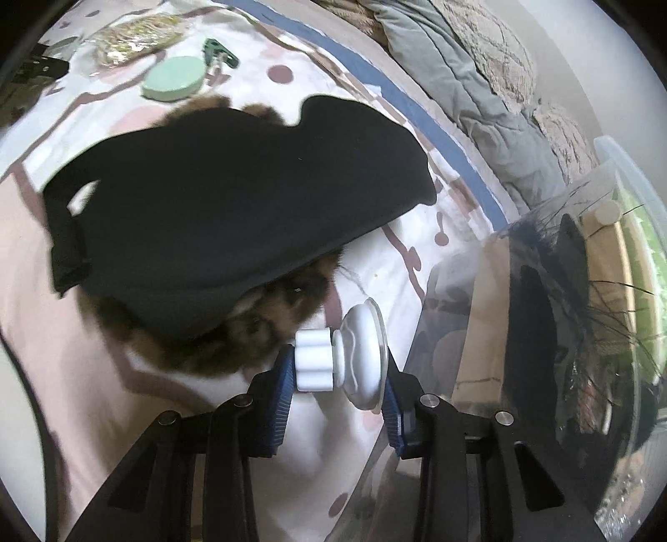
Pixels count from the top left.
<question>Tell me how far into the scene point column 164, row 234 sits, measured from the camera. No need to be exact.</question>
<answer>7cm</answer>
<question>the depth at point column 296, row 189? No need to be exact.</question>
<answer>10cm</answer>
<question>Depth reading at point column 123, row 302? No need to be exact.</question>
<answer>6cm</answer>
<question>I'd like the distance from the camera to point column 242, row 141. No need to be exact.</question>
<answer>9cm</answer>
